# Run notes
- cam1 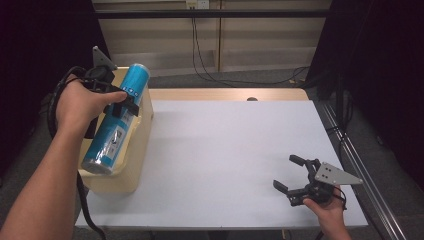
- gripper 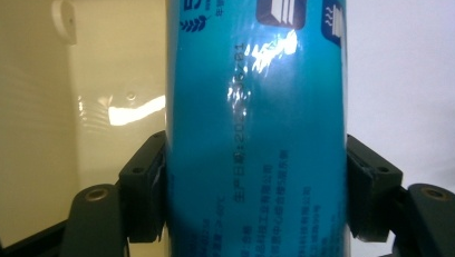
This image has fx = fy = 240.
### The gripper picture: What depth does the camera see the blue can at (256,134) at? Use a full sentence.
By my estimate, the blue can at (256,134) is 6.2 centimetres from the camera.

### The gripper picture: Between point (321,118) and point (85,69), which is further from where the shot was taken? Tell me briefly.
For point (85,69) versus point (321,118), the deeper object is point (85,69).

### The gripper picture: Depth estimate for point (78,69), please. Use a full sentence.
The estimated depth of point (78,69) from the camera is 30.0 centimetres.

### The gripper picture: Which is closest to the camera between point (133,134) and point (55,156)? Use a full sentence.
Comparing how far point (133,134) and point (55,156) are from the camera, the nearer is point (55,156).

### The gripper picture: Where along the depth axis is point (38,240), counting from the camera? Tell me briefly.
The image puts point (38,240) at a depth of 5.8 centimetres.

